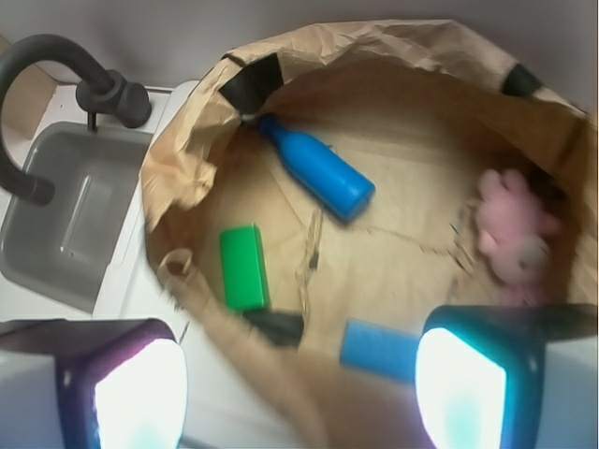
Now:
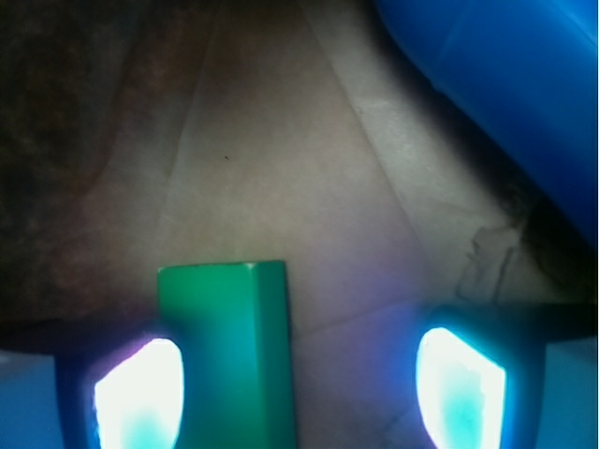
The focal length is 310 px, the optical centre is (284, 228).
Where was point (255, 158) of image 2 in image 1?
[225, 203]
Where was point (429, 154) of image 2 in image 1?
[278, 193]
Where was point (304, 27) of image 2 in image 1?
[236, 161]
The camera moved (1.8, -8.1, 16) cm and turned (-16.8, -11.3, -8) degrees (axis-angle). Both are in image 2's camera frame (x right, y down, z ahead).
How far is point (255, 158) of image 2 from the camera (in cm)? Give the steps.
Match in image 1: (225, 203)
Lens distortion: small
With the camera's turn undone = (225, 203) rotated by (16.8, 11.3, 8) degrees = (296, 103)
Disparity in y = 103 - 158 = -55 px
Pixels from centre = 103 - 228 = -125 px
Depth = (focal length * move down - pixels from centre * move ahead) / disparity = (310 * (-8.1) - (-125) * 16) / (-55) = (-2511 - (-2000)) / (-55) = -511 / (-55) = 9.3 cm
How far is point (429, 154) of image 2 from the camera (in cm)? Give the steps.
Match in image 1: (278, 193)
Lens distortion: small
With the camera's turn undone = (278, 193) rotated by (16.8, 11.3, 8) degrees = (354, 97)
Disparity in x = 354 - 429 = -75 px
Pixels from centre = 354 - 284 = 70 px
Depth = (focal length * move right - pixels from centre * move ahead) / disparity = (310 * 1.8 - 70 * 16) / (-75) = (558 - 1120) / (-75) = -562 / (-75) = 7.5 cm
